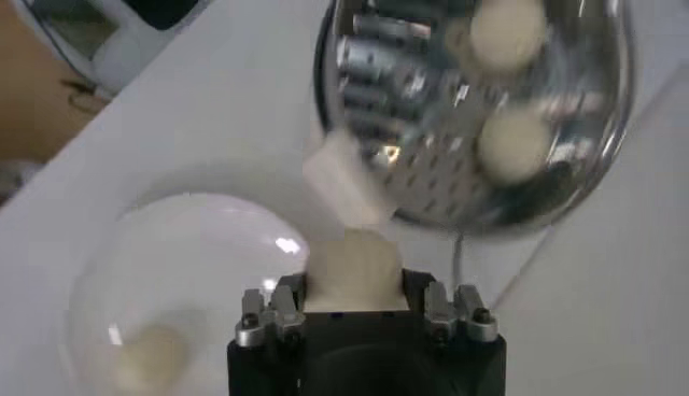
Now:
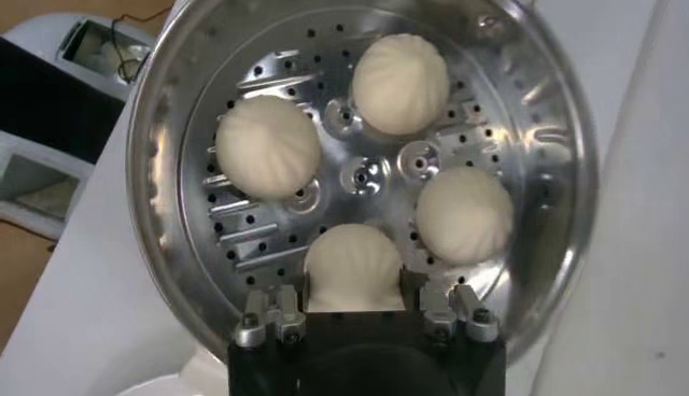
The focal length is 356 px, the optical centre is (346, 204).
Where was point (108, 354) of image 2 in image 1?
[171, 165]
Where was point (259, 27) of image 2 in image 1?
out of view
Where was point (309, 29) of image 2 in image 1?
out of view
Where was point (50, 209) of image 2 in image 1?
[77, 42]
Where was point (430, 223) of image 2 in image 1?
[494, 137]
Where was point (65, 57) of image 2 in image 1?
out of view
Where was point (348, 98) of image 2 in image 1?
[466, 27]
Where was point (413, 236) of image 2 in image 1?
[472, 147]
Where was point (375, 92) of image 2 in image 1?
[493, 28]
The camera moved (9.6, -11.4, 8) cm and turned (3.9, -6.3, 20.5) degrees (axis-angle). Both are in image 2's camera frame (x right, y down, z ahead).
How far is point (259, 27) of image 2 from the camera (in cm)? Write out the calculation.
In image 1: out of view, so can't triangulate
Depth by eye ≈ 27.8 cm
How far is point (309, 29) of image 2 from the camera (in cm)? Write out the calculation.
In image 1: out of view, so can't triangulate
Depth by eye ≈ 29.2 cm
